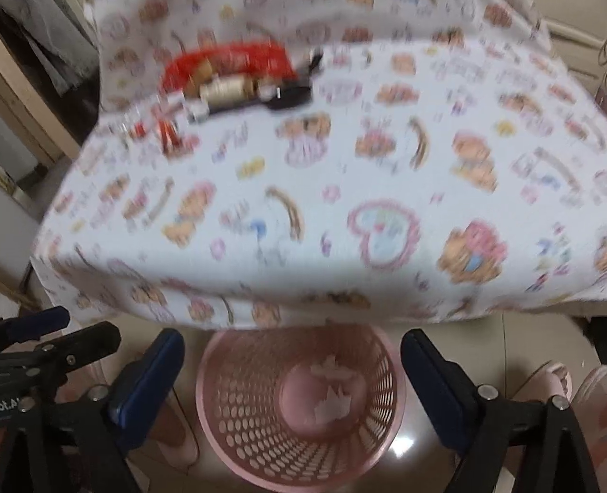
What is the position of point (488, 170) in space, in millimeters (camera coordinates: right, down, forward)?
(100, -41, 130)

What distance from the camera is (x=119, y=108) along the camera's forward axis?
1.043 ft

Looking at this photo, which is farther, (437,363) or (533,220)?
(533,220)

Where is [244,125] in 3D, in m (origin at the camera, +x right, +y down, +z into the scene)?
(-0.043, -0.090, 0.201)

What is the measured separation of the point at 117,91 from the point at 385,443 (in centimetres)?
51.6

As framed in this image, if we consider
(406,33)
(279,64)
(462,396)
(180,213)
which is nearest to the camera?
(462,396)

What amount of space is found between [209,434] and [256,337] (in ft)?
0.51

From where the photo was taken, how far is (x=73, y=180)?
0.25 m

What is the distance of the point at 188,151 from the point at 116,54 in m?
0.19

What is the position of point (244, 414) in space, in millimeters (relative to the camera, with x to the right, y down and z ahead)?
(-84, 242, 363)

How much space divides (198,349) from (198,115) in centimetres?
49.9

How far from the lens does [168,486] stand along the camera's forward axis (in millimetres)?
411

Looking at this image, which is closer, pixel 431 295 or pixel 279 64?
pixel 431 295

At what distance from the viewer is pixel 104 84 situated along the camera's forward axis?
10.08 inches

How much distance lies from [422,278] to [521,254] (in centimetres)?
5.0

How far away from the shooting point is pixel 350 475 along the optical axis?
0.738ft

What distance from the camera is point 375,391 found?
0.40 m

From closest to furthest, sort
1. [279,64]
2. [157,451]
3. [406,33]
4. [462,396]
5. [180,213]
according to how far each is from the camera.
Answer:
[462,396] → [180,213] → [279,64] → [406,33] → [157,451]

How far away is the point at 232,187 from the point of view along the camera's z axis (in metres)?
0.17

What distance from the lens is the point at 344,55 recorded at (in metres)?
0.23

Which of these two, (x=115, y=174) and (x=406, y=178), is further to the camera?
(x=115, y=174)

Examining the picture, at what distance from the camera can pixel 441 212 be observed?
12.5 cm

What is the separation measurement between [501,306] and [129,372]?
0.536 ft
